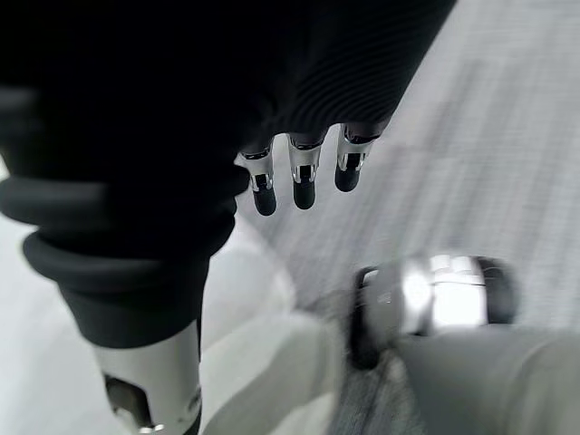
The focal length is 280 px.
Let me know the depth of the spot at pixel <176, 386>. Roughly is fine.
0.09 m
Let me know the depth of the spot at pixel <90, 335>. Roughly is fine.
0.07 m
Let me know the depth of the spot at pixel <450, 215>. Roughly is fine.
0.59 m
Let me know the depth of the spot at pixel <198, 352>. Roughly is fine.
0.09 m
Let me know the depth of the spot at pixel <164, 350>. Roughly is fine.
0.08 m
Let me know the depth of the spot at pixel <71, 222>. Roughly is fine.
0.05 m
